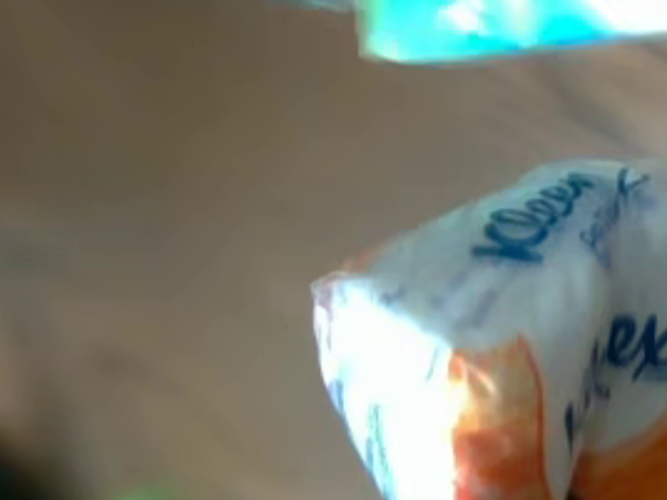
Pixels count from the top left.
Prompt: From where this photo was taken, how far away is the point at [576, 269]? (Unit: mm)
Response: 81 millimeters.

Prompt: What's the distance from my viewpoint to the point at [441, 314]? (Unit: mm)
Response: 76 millimeters.

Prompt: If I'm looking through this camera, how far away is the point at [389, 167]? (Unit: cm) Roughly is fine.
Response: 22 centimeters.

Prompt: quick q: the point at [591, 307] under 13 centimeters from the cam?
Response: Yes.

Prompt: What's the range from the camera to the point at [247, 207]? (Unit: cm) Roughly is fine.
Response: 28 centimeters.

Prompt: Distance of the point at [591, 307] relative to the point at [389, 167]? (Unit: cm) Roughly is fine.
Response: 15 centimeters.

